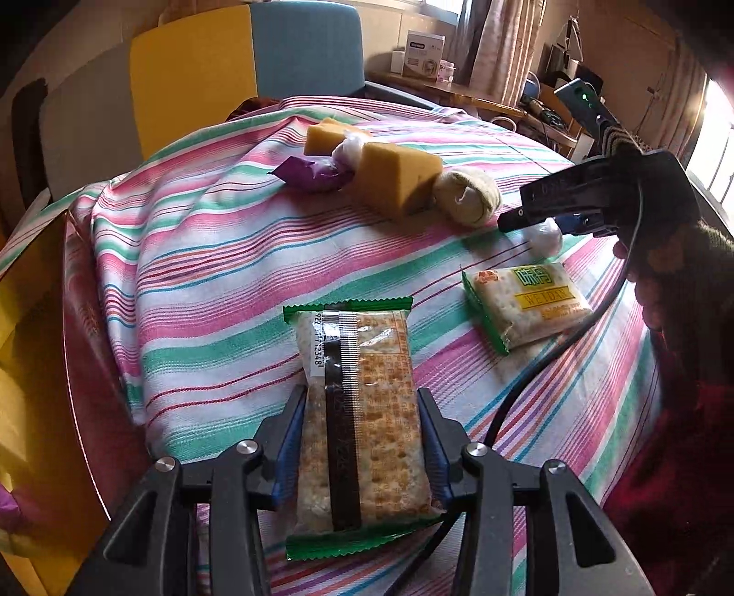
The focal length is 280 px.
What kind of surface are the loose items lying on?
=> They are on a cloth with pink, green, white and blue stripes.
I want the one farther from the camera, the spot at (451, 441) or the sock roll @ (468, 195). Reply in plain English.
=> The sock roll @ (468, 195) lies farther out.
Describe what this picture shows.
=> A black gripper holds a wrapped snack above a cloth scattered with small items, while someone on the right holds another black gripping device.
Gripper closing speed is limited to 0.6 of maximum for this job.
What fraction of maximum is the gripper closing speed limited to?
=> 0.6 of maximum
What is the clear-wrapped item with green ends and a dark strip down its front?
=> A packaged cracker or biscuit snack
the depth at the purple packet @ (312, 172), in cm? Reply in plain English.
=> 19.7 cm, roughly.
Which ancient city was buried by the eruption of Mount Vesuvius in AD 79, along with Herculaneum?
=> Pompeii was buried by the eruption.
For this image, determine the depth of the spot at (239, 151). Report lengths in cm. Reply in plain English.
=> Estimated at 27.5 cm.
